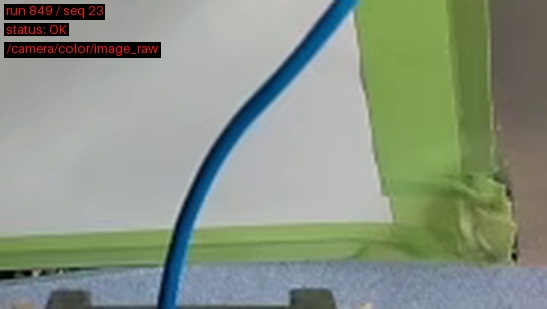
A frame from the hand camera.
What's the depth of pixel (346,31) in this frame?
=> It's 32.8cm away.
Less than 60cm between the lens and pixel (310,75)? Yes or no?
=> Yes.
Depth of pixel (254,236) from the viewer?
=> I'd say 41.6cm.
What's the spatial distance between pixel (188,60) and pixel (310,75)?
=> The distance is about 4.7cm.
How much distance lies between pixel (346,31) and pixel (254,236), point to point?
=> Close to 12.5cm.
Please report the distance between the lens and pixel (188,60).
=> Maybe 35.0cm.
